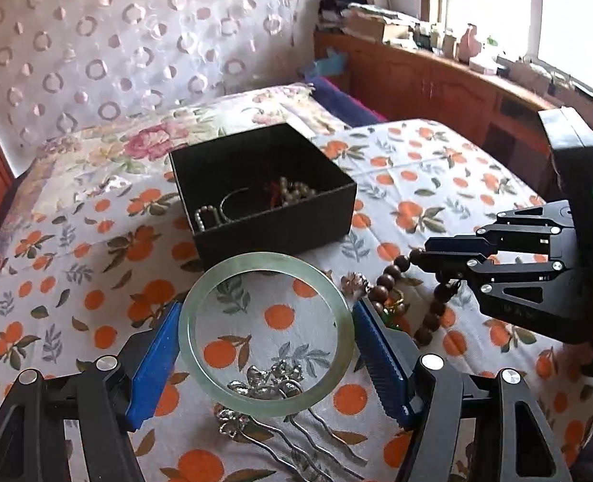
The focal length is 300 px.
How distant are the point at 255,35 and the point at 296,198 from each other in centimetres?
203.2

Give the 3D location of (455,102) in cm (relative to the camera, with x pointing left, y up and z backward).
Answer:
(-80.3, 66.5, -118.7)

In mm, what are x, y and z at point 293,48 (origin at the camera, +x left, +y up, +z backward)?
(-8, 1444, -1874)

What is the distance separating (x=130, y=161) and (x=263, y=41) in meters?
1.483

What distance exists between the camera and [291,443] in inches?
5.66

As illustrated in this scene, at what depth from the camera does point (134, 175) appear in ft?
2.710

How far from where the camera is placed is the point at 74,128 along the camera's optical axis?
4.943 feet

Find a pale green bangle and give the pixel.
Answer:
(265, 336)

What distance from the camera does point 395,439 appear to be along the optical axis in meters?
0.143

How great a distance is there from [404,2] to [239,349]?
7.558 ft

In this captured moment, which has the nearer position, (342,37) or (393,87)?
(393,87)

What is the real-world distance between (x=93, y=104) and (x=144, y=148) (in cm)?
112.4

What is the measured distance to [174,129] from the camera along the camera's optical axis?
1037 millimetres

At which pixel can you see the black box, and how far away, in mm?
(265, 185), 294 mm

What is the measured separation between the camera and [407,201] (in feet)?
0.971

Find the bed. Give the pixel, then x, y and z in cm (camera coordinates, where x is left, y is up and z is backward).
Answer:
(437, 170), at (-18.2, 8.7, -33.9)

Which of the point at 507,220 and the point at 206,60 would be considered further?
the point at 206,60

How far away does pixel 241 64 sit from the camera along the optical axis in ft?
5.980

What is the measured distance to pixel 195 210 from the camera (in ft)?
0.904
